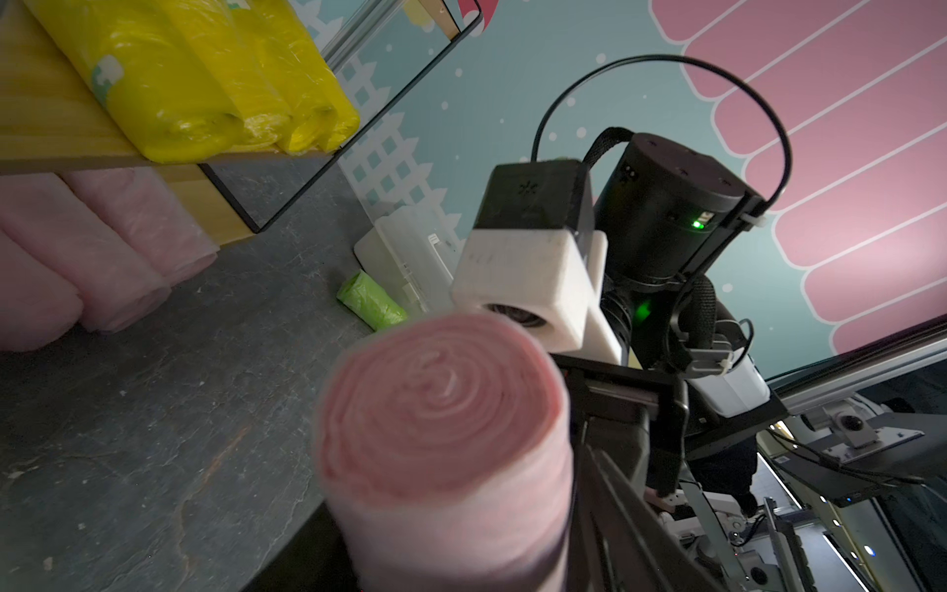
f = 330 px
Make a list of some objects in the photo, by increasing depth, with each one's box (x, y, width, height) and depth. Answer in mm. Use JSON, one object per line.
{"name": "yellow plastic bag roll", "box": [25, 0, 218, 163], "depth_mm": 159}
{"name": "yellow plastic bag roll", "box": [156, 0, 135, 150], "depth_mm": 199}
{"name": "yellow plastic bag roll", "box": [226, 0, 110, 155], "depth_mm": 275}
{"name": "yellow plastic bag roll", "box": [252, 0, 108, 152], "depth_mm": 324}
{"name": "green plastic bag roll", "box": [337, 271, 70, 60], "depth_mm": 502}
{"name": "white plastic box", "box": [354, 205, 106, 112], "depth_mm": 568}

